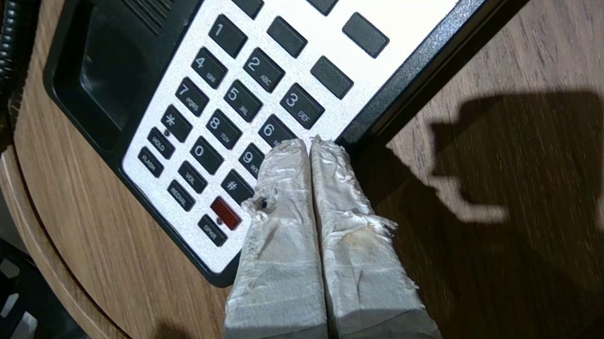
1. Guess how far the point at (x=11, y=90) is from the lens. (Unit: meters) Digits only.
0.253
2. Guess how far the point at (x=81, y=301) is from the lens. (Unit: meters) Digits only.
0.259
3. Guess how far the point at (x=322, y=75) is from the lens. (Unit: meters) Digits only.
0.142
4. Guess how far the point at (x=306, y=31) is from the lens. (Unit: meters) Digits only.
0.141
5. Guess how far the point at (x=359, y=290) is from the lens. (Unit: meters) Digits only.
0.076
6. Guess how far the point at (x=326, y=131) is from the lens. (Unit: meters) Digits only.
0.146
